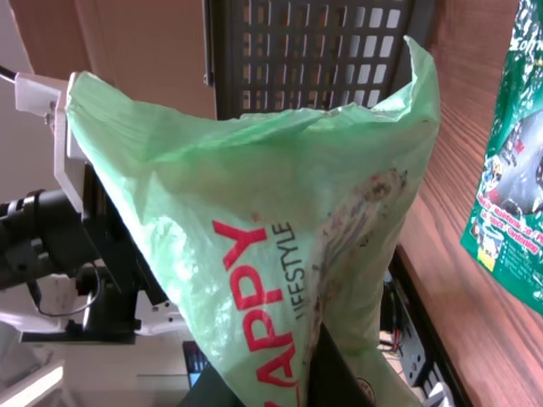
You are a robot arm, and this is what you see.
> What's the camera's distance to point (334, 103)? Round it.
It's roughly 50 cm from the lens.
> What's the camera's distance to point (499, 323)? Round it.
It's roughly 32 cm from the lens.
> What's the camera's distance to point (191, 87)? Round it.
It's roughly 94 cm from the lens.
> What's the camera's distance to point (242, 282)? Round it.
It's roughly 7 cm from the lens.
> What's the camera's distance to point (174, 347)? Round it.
It's roughly 337 cm from the lens.
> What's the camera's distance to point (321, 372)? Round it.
It's roughly 7 cm from the lens.
